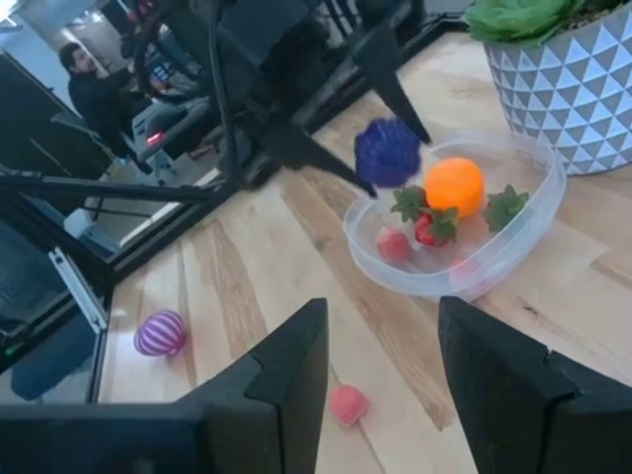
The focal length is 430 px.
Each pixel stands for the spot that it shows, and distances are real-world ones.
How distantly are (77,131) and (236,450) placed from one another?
4.633 metres

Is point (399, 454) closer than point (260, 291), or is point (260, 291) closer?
point (399, 454)

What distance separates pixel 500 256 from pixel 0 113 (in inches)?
172.50

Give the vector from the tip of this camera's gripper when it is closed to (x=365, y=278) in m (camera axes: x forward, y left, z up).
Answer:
(0.306, -0.031, -0.021)

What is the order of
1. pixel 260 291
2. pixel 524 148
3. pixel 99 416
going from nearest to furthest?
pixel 99 416 < pixel 524 148 < pixel 260 291

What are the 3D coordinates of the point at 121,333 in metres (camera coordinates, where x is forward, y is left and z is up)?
(0.613, 0.270, -0.136)

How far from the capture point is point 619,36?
26.6cm

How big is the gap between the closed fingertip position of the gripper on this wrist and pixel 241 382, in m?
0.052

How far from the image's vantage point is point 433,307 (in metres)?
0.344

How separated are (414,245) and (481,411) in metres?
0.330

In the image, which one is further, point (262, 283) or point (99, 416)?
point (262, 283)

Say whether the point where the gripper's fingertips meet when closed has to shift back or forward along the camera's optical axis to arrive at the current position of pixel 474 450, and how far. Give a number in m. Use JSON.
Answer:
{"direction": "back", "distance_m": 0.025}

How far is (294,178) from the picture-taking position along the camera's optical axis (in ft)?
2.161

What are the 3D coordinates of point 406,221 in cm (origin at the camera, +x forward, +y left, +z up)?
(42.3, -9.1, 1.5)

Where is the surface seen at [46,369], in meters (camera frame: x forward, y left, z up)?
(1.555, 0.946, -0.467)

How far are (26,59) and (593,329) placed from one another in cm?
466.0

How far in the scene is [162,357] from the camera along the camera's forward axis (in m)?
0.516

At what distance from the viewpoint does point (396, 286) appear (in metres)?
0.324

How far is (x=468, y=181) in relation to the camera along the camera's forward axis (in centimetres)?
36.7

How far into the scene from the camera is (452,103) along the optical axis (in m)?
0.553

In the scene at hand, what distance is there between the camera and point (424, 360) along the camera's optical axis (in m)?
0.315

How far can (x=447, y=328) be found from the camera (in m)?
0.096

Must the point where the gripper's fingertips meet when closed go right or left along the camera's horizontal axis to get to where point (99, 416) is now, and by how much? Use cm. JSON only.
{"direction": "left", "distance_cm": 3.5}

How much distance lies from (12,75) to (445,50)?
164.35 inches

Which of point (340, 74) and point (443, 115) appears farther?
point (443, 115)

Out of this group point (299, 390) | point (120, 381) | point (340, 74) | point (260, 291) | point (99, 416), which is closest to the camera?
point (99, 416)

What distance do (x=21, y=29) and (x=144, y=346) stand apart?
173.14 inches
